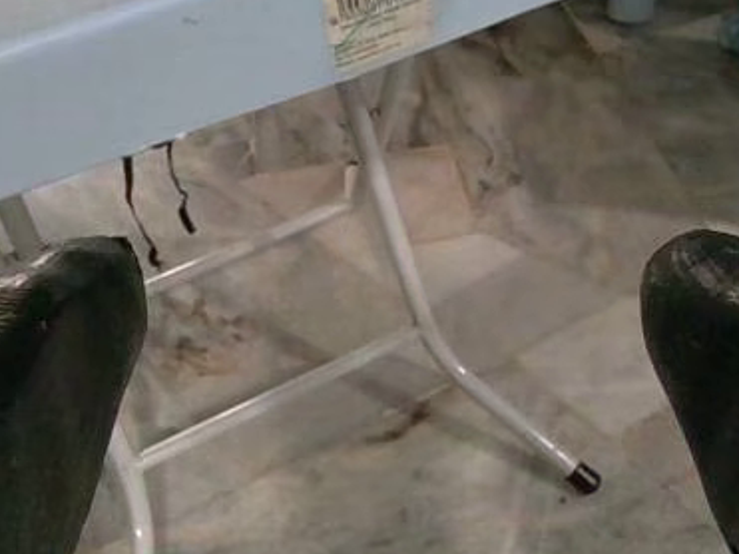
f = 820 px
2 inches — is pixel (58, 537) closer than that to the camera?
no

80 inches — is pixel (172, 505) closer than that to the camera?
yes

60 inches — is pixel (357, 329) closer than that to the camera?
yes

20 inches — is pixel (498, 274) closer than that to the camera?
no

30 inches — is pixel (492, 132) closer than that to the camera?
no

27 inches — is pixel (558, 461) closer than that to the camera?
no

